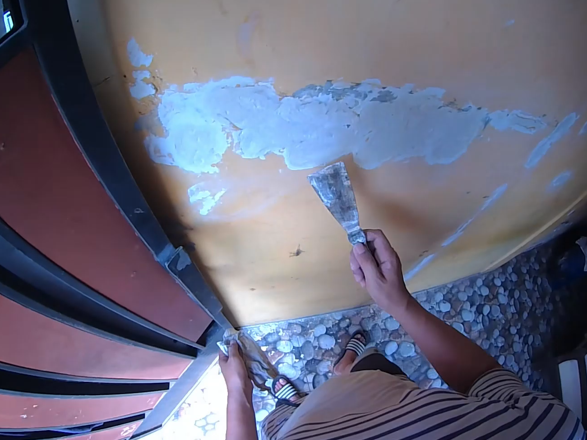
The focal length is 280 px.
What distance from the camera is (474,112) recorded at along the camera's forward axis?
1.068ft

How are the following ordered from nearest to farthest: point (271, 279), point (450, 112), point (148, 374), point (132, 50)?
point (132, 50) < point (450, 112) < point (148, 374) < point (271, 279)

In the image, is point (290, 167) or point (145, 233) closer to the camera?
point (145, 233)

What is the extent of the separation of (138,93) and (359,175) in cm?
33.7

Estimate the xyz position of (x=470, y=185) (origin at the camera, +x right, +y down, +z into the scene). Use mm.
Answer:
(381, -78, 510)

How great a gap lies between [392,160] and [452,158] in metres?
0.122

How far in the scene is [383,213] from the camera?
21.91 inches

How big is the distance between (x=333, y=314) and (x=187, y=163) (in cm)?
132.6

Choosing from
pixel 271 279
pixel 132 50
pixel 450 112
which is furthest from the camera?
pixel 271 279

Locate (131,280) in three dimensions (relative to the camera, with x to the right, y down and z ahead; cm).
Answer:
(-24.3, 8.7, 35.8)

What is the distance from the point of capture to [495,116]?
332 mm

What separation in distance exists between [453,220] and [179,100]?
0.700 metres

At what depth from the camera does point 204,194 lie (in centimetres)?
40.3

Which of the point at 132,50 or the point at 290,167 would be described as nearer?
the point at 132,50

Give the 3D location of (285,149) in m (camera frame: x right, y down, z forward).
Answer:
(-0.011, -0.092, 0.355)

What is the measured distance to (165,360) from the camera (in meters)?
0.634

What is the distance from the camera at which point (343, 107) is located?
30.5cm

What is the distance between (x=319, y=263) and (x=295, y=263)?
0.068m

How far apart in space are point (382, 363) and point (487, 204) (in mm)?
593

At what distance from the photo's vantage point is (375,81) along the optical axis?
0.901 feet

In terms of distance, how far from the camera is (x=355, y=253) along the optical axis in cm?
39.0

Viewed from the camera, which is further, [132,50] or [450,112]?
[450,112]

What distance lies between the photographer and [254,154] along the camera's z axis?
353 mm
